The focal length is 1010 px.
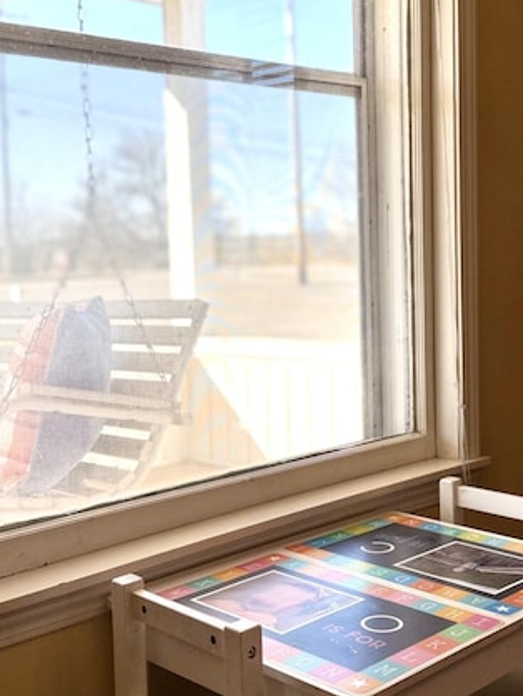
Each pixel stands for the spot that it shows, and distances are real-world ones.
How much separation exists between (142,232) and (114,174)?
0.14m

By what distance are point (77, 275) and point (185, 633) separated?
0.81m

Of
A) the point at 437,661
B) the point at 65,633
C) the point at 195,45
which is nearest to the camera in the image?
the point at 437,661

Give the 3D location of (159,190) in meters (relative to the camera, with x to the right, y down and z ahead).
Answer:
(-0.22, -0.34, 2.22)

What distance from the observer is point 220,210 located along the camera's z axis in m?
2.30

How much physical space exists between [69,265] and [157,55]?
0.46 metres

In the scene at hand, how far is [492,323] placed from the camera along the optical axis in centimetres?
254

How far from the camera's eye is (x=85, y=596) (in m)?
1.74

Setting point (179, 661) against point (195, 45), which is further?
point (195, 45)

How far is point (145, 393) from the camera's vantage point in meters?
2.02

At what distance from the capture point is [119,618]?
1673mm

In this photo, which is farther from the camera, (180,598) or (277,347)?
(277,347)

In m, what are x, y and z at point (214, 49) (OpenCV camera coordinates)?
(-0.10, -0.63, 2.11)

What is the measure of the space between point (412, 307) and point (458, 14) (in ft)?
2.29

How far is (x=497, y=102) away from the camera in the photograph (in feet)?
8.17

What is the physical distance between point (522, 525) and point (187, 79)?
1461 millimetres

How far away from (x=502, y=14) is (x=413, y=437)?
3.54 feet

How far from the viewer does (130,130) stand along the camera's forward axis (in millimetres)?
2056

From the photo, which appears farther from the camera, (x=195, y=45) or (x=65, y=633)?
(x=195, y=45)

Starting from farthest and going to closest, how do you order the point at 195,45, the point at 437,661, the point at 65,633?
the point at 195,45
the point at 65,633
the point at 437,661

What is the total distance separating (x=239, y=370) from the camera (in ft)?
7.34

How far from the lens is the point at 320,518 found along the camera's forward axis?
2.12m

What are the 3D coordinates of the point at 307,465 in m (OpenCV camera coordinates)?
(0.10, 0.25, 2.20)
